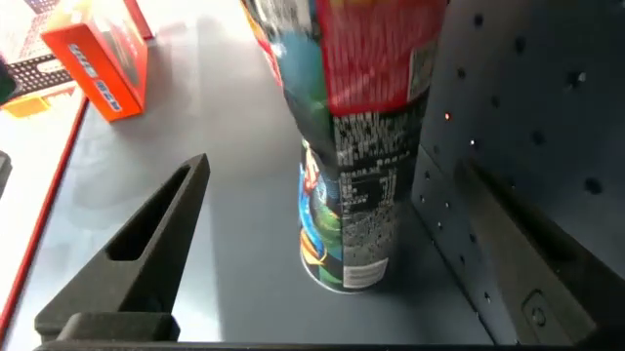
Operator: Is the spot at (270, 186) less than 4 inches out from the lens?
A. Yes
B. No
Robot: B.
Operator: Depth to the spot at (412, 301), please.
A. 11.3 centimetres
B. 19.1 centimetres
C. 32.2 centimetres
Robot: B.
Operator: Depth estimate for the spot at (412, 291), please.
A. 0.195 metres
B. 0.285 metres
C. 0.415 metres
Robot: A.
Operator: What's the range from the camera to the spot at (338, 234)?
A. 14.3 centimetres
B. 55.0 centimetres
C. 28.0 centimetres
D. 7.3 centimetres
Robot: A.
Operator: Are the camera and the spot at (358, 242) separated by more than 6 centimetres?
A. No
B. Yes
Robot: B.
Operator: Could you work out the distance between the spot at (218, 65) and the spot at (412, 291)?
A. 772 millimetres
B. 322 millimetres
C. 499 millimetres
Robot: B.
